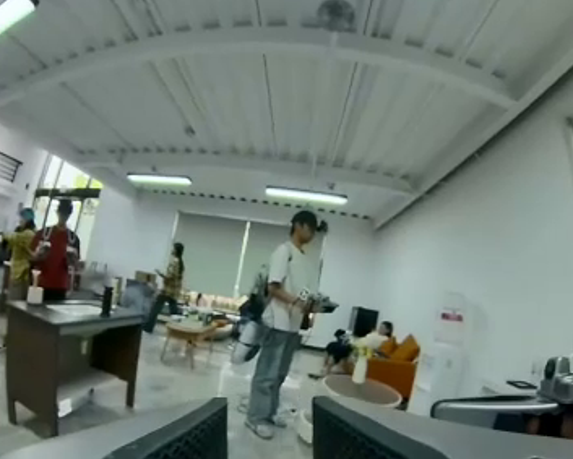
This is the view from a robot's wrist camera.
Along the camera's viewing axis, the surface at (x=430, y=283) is 2684 millimeters out.
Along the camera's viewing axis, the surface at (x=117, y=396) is 1369 millimeters out.
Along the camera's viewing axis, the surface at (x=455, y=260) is 2323 millimeters out.
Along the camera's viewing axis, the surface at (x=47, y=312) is 888 millimeters out.
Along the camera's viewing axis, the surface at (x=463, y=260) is 2191 millimeters out.
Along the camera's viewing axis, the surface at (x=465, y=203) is 2356 millimeters out.
